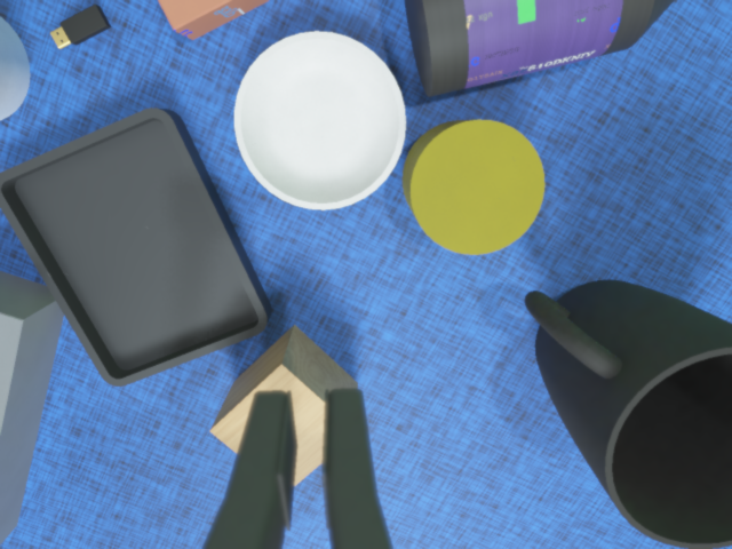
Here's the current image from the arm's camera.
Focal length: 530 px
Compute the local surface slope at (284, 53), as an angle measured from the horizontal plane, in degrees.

50

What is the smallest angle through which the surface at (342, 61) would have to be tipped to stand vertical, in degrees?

51

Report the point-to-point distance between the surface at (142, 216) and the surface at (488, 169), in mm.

176

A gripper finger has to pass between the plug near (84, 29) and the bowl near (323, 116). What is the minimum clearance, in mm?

70

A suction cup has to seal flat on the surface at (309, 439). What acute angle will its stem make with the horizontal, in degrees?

90

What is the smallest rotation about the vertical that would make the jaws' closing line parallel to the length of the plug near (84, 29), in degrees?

24

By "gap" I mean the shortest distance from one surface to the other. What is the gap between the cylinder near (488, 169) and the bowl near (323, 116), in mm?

5

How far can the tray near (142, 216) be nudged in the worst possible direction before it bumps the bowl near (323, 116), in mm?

23

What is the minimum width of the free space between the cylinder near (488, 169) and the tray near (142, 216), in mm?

90

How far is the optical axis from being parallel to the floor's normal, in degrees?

16

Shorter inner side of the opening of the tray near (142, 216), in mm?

89

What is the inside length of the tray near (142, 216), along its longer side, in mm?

115

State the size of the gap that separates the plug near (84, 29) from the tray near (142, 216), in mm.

41

